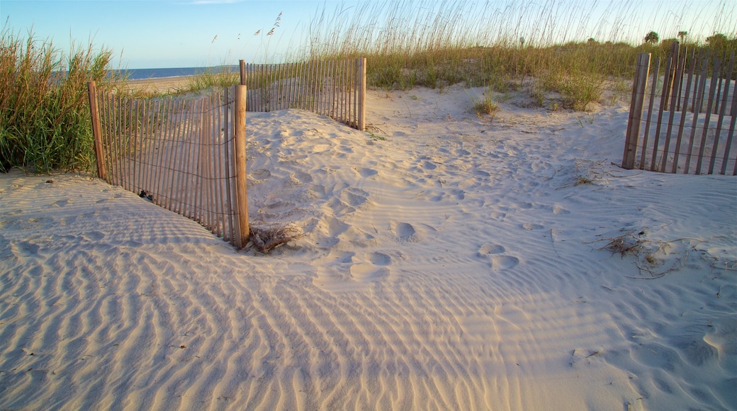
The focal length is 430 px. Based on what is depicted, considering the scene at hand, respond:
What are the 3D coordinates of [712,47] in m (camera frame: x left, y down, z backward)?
(-7.03, -3.22, -8.77)

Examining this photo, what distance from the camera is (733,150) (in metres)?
5.31

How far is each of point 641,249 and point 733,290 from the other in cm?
61

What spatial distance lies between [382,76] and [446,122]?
9.16ft

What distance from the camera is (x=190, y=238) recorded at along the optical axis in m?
3.74

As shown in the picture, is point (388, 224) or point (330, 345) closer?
point (330, 345)

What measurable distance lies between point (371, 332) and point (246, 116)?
19.8ft

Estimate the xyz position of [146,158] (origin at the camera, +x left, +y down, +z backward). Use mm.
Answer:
(2439, -517, -4711)

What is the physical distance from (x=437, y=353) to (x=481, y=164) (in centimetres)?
391

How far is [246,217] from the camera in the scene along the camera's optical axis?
371 centimetres

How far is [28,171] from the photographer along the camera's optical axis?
17.9ft

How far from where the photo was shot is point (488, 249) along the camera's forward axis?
3.70m

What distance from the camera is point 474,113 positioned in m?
8.40

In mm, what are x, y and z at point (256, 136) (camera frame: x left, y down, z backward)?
(1660, -1028, -6383)

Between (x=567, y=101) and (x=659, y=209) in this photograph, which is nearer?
(x=659, y=209)

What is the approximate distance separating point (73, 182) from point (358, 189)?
11.6 feet

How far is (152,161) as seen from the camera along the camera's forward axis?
4.59m

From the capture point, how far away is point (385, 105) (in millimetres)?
9094

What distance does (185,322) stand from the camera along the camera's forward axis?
2.61 metres

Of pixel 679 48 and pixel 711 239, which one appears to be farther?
pixel 679 48

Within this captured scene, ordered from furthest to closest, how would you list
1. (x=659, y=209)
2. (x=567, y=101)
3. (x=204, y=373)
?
1. (x=567, y=101)
2. (x=659, y=209)
3. (x=204, y=373)

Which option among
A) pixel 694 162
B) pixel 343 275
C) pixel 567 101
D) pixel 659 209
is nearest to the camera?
pixel 343 275

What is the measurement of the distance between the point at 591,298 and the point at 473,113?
6017 millimetres
